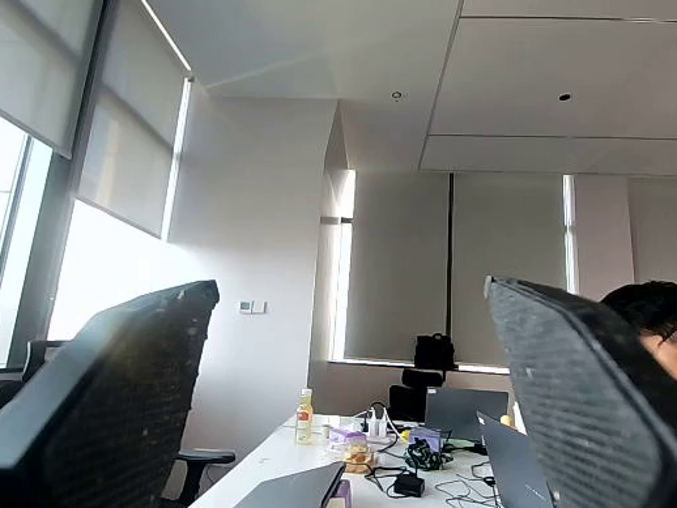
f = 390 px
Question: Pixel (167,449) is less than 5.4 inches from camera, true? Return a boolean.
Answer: True

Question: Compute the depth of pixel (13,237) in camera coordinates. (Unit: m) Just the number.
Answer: 1.591

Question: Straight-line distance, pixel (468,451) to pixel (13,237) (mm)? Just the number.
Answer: 1939

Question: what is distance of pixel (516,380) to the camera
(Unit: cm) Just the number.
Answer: 8.0

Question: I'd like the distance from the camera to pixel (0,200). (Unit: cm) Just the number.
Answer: 154.8

